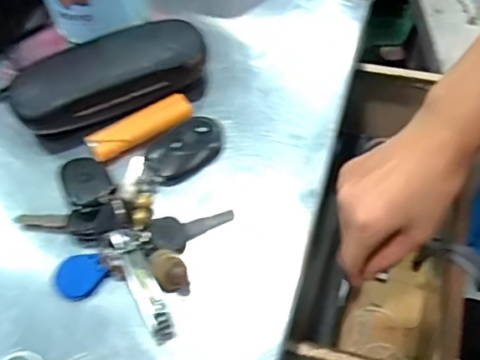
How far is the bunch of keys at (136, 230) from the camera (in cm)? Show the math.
Endpoints: (215, 120), (62, 296)
Actual span ≈ 16.2 cm
Apparent span = √((215 − 62)² + (296 − 120)²) = 233 px
Focal length ≈ 500 px
Depth = focal length × actual span / apparent span = 500 × 16.2 / 233 = 34.8 cm
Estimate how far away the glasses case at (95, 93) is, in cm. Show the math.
Endpoints: (16, 117), (206, 43)
Actual span ≈ 15.7 cm
Apparent span = √((206 − 16)² + (117 − 43)²) = 204 px
Depth = focal length × actual span / apparent span = 500 × 15.7 / 204 = 38.5 cm
